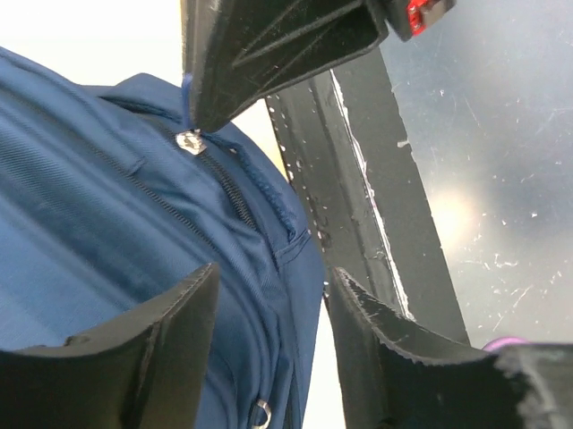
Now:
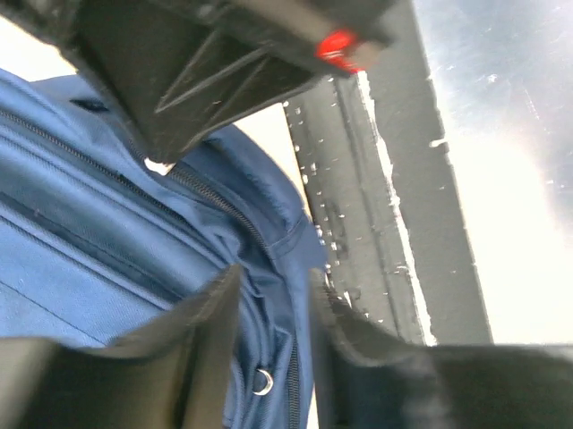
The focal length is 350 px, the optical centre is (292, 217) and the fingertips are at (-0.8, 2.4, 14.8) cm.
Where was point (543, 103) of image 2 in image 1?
[481, 113]
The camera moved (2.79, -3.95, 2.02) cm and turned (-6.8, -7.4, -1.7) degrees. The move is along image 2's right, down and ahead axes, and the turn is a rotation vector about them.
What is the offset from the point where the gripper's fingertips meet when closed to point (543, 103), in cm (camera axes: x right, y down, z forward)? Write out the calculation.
Same point in image 1: (481, 113)
Lens distortion: small
Corrected for the turn = (481, 113) rotated by (6.8, 7.4, 1.7) degrees = (559, 62)
Shift in y = 62 - 103 = -41 px
Pixels from centre = 62 - 217 = -155 px
Depth = (focal length × move down - pixels from centre × move ahead) / shift = (350 × (-3.95) - (-155) × 2.02) / (-41) = (-1382.5 - (-313.1)) / (-41) = -1069.4 / (-41) = 26.1 cm
Right of the camera ≈ 19.0 cm
Down from the camera ≈ -8.7 cm
Offset = (right, down, depth) - fingertips = (19.0, -8.7, 26.1) - (-0.8, 2.4, 14.8) = (19.8, -11.1, 11.3) cm
Between the fingers? no
